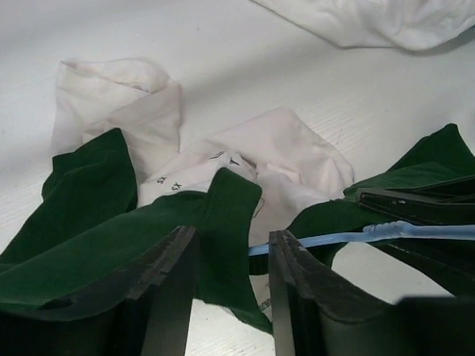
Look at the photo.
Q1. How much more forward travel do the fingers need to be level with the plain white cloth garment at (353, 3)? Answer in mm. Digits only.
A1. 379

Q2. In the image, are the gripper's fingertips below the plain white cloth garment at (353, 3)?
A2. yes

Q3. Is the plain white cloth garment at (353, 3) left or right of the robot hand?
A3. right

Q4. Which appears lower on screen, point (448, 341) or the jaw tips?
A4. point (448, 341)

